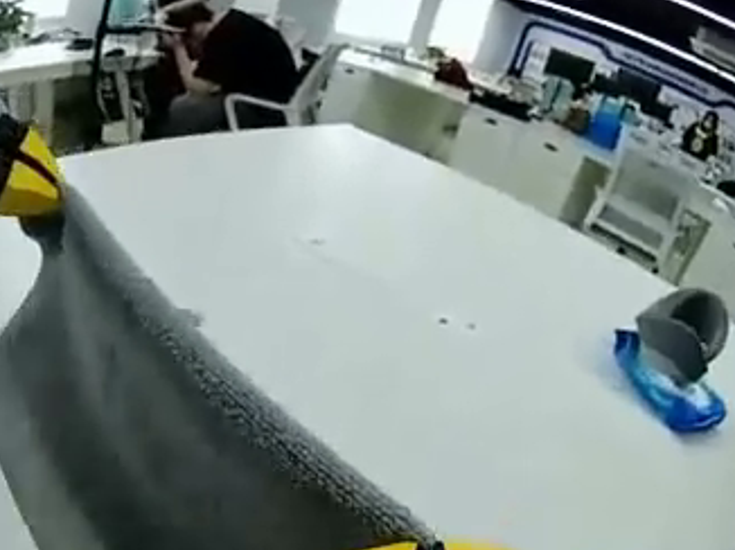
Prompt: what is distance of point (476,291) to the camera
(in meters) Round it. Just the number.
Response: 0.60

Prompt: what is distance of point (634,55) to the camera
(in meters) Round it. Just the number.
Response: 5.38

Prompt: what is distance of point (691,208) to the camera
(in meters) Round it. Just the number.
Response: 2.18

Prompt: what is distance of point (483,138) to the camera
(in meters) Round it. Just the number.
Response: 2.77

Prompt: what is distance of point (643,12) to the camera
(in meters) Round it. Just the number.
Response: 4.90

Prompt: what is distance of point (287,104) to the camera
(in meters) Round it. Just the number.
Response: 2.16

